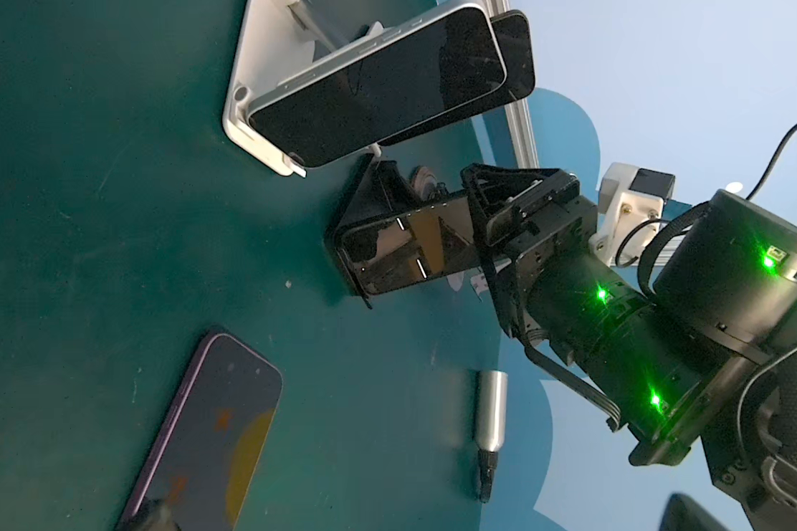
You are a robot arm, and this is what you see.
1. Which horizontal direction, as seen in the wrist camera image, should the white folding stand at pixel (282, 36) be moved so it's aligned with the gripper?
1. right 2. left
1. right
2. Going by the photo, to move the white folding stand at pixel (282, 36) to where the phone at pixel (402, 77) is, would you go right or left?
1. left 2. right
2. right
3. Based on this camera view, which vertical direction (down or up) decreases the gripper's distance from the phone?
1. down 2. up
2. up
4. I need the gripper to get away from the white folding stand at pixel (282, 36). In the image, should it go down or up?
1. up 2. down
2. down
